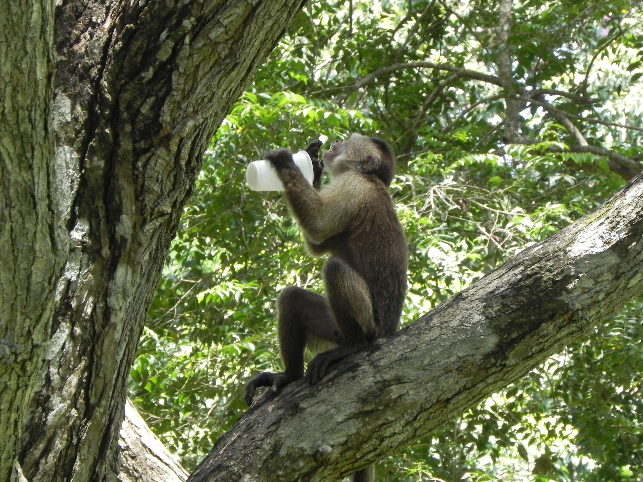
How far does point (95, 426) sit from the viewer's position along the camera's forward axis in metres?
4.89

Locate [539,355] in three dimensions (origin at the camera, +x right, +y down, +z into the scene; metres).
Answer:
(0.97, 0.51, 5.93)

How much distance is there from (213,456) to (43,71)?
2.86 meters

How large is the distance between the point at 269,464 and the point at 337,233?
4297 millimetres

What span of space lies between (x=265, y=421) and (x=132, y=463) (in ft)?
4.38

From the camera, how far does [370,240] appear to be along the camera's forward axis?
9.34m

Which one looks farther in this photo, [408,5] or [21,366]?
[408,5]

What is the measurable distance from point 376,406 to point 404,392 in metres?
0.14

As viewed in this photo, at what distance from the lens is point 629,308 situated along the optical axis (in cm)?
1202

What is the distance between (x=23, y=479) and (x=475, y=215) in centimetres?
1068

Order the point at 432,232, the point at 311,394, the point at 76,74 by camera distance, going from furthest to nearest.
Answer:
the point at 432,232
the point at 311,394
the point at 76,74

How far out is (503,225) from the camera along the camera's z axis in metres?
13.4

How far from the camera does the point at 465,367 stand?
5789mm

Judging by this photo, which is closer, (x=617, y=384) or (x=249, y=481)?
(x=249, y=481)

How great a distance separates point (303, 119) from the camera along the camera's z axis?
1298cm

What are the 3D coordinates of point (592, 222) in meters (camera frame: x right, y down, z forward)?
(1.26, -0.09, 6.19)

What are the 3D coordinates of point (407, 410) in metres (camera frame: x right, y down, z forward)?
(0.37, 0.73, 5.70)

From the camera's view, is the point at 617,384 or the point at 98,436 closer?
the point at 98,436

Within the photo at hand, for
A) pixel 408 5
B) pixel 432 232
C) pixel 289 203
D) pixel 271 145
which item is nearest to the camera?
pixel 289 203

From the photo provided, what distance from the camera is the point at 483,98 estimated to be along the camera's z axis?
62.8ft

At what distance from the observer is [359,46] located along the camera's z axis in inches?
667

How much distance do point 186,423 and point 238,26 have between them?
299 inches

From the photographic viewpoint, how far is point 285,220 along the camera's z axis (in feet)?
47.0
